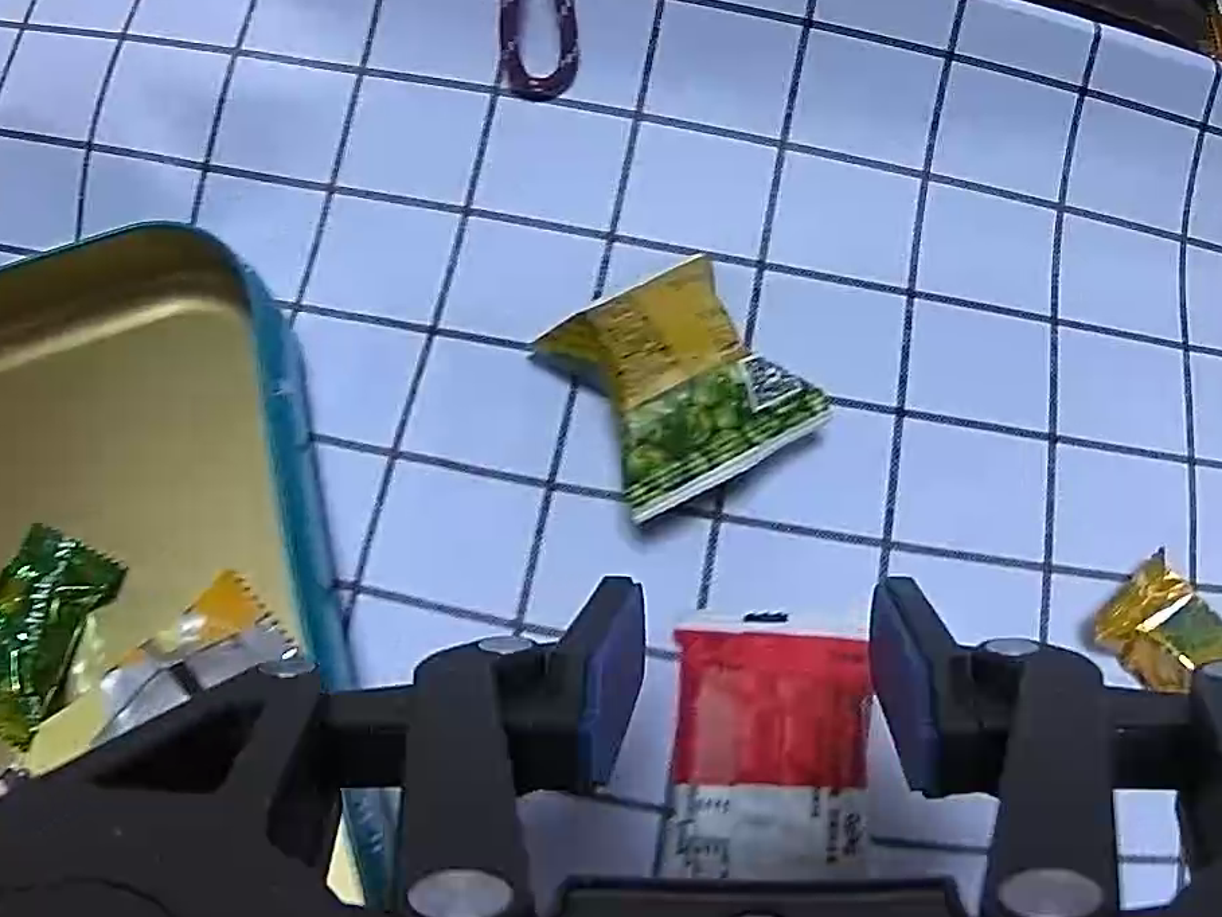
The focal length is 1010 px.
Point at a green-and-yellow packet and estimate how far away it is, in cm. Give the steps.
Position in the image: (684, 391)
Edges: (627, 289), (738, 475)
Size in the image = sqrt((738 - 627)**2 + (475 - 289)**2) = 217 px
True size ~ 5.0 cm
Depth = focal length * true size / size in the image = 1010 * 5.0 / 217 = 23.3 cm
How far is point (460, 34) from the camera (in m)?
0.264
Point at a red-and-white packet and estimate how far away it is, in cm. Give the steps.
Position in the image: (772, 733)
Edges: (672, 747), (866, 749)
Size in the image = sqrt((866 - 672)**2 + (749 - 747)**2) = 194 px
True size ~ 4.2 cm
Depth = focal length * true size / size in the image = 1010 * 4.2 / 194 = 21.9 cm
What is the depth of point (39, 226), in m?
0.245
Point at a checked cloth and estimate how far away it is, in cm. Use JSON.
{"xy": [1019, 242], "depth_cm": 27.6}
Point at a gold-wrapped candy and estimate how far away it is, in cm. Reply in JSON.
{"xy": [1168, 635], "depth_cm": 21.6}
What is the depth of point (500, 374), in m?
0.249
